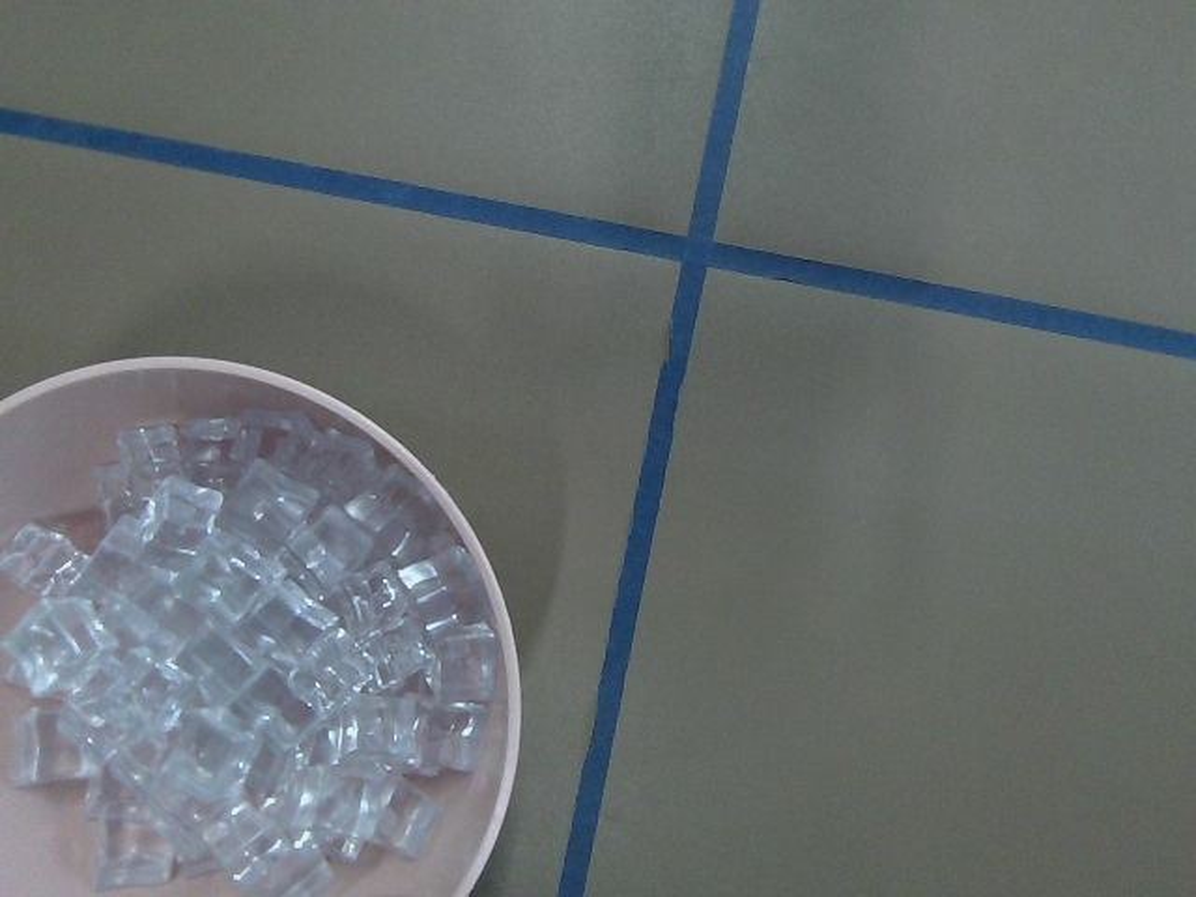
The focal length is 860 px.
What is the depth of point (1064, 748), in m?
0.339
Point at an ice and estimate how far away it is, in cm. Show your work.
Location: (47, 755)
Edges: (45, 709), (53, 782)
Apparent span = √((53 − 45)² + (782 − 709)²) = 73 px
Physical span ≈ 2.5 cm
Distance from the camera = focal length × physical span / apparent span = 860 × 2.5 / 73 = 29.5 cm
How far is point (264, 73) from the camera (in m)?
0.340
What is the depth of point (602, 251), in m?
0.339
